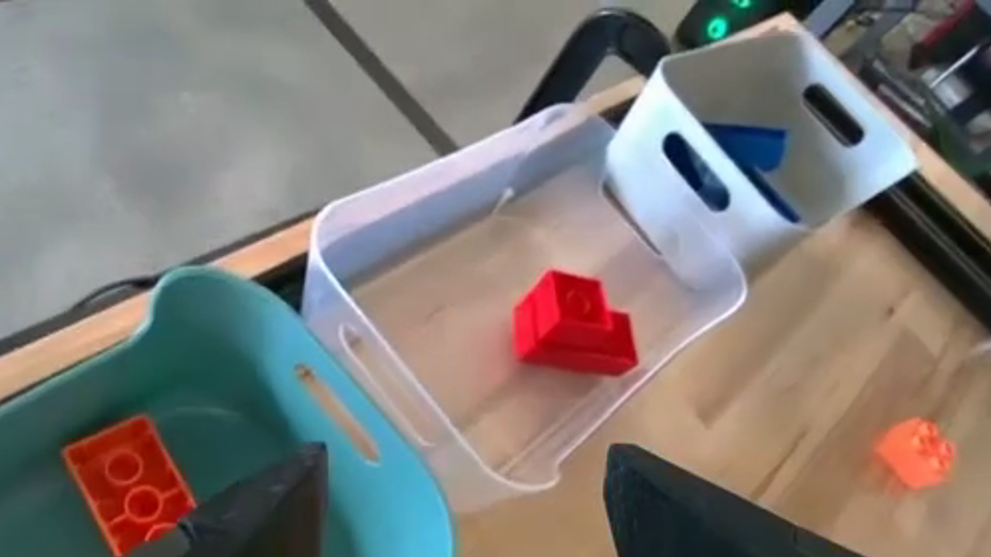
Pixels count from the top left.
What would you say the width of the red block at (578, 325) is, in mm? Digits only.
68
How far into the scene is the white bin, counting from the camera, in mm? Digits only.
489
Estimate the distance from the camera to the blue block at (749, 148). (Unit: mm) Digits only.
456
